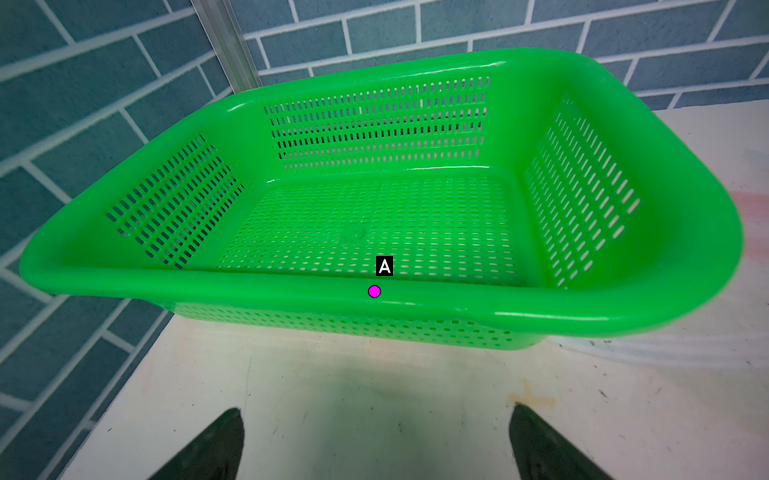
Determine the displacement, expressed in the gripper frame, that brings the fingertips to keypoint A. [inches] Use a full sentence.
Reaching keypoint A means the fingers travel 0.0 inches right, 1.2 inches up and 1.1 inches forward.
